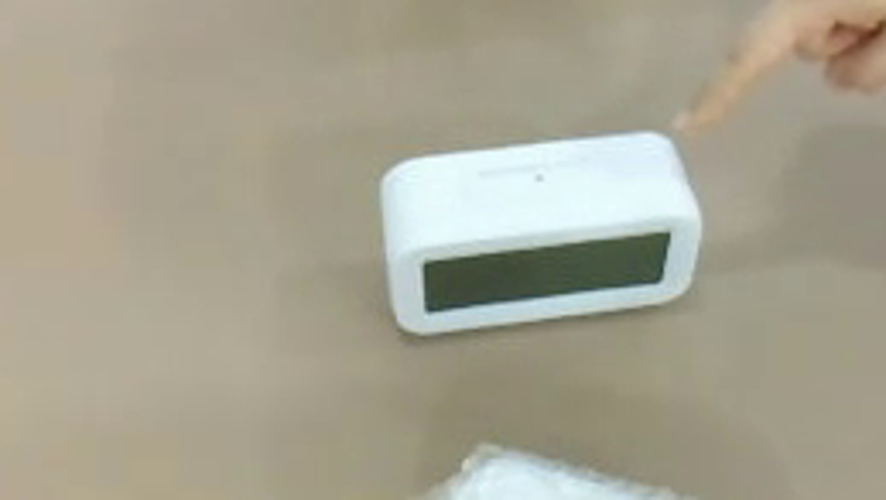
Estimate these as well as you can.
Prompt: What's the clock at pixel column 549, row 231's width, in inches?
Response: 3.1 in

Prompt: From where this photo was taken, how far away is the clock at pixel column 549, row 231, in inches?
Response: 20.4 in

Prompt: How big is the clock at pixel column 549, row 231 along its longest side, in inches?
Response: 5.2 in

